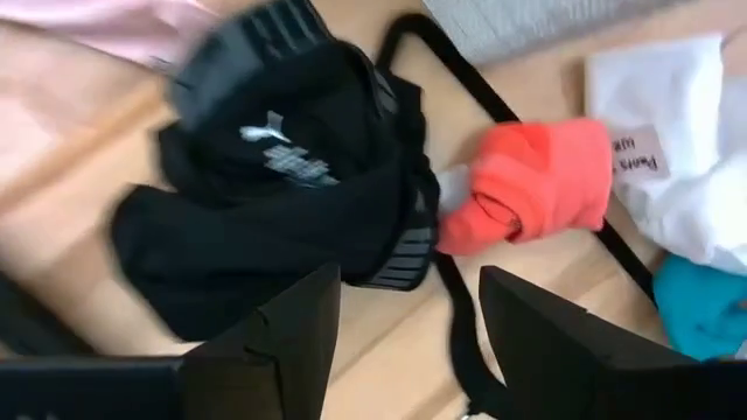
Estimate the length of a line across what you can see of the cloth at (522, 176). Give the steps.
Real span ≈ 6.8 cm
Edge pixels: (519, 124), (527, 239)
Apparent span = sqrt((527 - 519)^2 + (239 - 124)^2) = 115 px
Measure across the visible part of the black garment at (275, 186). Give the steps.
Real span ≈ 16.1 cm
Edge pixels: (111, 227), (423, 150)
Apparent span = sqrt((423 - 111)^2 + (227 - 150)^2) = 321 px
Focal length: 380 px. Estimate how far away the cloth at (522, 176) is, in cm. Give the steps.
Depth = focal length * real span / apparent span = 380 * 6.8 / 115 = 22.5 cm
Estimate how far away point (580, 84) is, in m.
0.25
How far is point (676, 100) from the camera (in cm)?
21.8
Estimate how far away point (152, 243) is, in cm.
17.6
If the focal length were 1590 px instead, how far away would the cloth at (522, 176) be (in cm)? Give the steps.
Depth = focal length * real span / apparent span = 1590 * 6.8 / 115 = 94.0 cm
